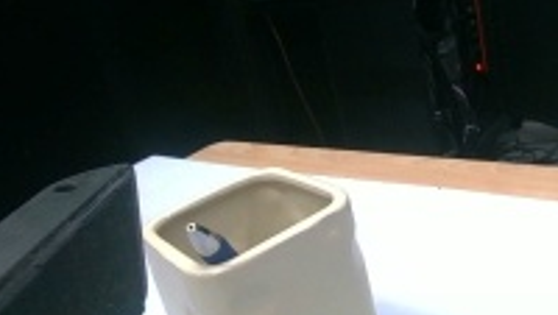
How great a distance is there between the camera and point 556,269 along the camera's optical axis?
356 millimetres

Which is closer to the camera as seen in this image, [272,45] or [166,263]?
[166,263]

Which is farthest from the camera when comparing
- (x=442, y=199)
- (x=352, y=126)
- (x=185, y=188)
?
(x=352, y=126)

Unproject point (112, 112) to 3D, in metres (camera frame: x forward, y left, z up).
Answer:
(1.466, 0.381, 0.105)

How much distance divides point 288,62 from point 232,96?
172mm

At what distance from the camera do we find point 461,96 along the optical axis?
1.964m

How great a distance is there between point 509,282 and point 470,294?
2.5 cm

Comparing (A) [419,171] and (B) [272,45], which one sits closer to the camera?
(A) [419,171]

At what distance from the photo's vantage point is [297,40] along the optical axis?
1611 millimetres

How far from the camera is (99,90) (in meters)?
1.441

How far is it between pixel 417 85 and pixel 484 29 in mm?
565

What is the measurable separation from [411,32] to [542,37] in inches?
20.61

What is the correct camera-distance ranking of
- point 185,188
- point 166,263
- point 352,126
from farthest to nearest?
point 352,126, point 185,188, point 166,263

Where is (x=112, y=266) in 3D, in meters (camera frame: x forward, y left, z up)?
(0.086, 0.022, -0.015)

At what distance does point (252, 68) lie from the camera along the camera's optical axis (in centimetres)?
157.8

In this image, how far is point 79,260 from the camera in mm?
78

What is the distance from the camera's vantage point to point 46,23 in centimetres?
134.3

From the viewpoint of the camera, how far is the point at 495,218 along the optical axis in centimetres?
43.0

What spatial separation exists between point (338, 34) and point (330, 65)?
8.5 centimetres

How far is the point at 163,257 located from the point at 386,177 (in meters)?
0.361

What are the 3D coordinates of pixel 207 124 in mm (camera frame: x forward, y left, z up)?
(1653, 184, 90)

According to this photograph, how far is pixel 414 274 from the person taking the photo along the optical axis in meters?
0.391

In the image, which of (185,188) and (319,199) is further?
(185,188)
